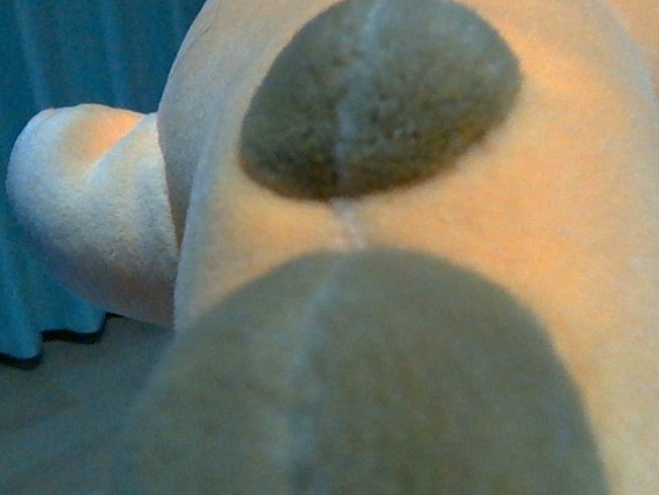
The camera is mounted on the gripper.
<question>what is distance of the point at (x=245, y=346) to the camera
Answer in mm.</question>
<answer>65 mm</answer>
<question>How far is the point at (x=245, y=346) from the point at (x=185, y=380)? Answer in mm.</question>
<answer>7 mm</answer>
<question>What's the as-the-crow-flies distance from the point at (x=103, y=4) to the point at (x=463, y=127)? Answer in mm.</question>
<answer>1330 mm</answer>
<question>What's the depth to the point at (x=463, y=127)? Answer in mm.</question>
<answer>69 mm</answer>
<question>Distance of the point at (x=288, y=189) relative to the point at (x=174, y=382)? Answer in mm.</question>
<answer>24 mm</answer>
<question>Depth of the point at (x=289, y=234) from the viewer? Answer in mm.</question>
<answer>73 mm</answer>
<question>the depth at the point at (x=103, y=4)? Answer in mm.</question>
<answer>1240 mm</answer>
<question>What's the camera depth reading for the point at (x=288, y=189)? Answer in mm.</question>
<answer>74 mm</answer>
